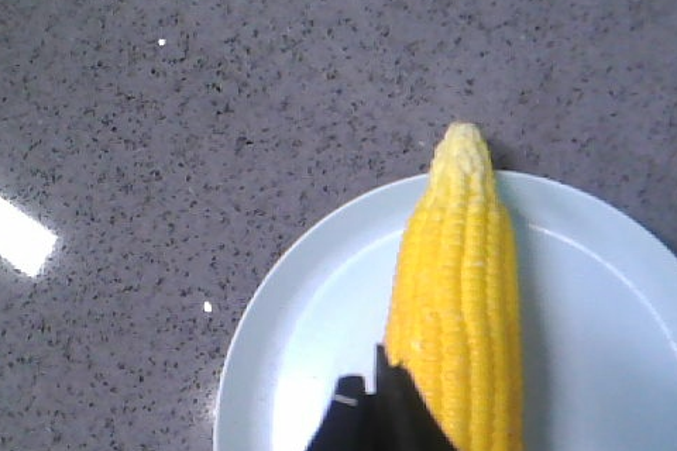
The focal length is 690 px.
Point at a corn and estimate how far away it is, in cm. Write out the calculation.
Position in the image: (452, 330)
Opposite edges: (388, 319), (519, 317)
Apparent size = √((519 - 388)² + (319 - 317)²) = 131 px
Real size ≈ 4.4 cm
Depth = focal length × real size / apparent size = 690 × 4.4 / 131 = 23.2 cm
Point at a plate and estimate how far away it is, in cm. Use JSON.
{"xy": [641, 422], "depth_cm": 24.1}
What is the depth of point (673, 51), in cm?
27.7
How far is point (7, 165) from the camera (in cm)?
34.6
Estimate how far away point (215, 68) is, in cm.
33.1
